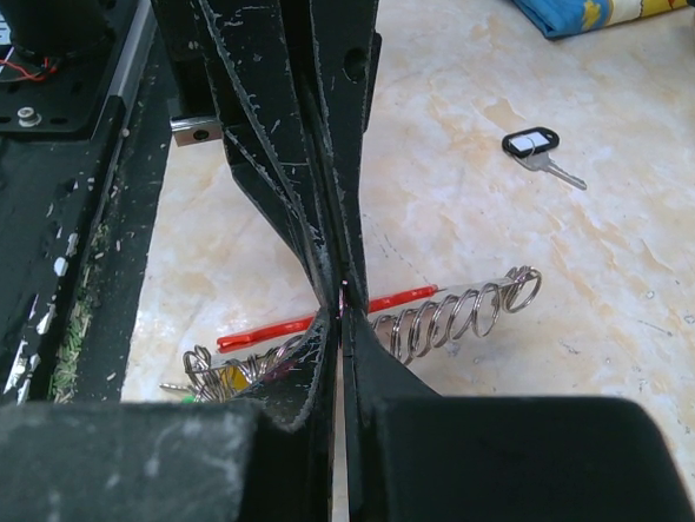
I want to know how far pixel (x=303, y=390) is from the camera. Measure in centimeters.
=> 8.3 centimeters.
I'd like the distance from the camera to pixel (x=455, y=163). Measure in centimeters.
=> 31.8 centimeters.
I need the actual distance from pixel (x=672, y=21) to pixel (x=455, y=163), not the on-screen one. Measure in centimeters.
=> 32.5 centimeters.
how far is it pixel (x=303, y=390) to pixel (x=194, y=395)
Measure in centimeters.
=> 15.8 centimeters.
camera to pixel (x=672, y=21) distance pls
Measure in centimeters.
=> 44.4 centimeters.
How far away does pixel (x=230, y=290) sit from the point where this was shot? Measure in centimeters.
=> 25.4 centimeters.
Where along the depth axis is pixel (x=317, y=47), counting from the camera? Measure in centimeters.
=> 12.5 centimeters.
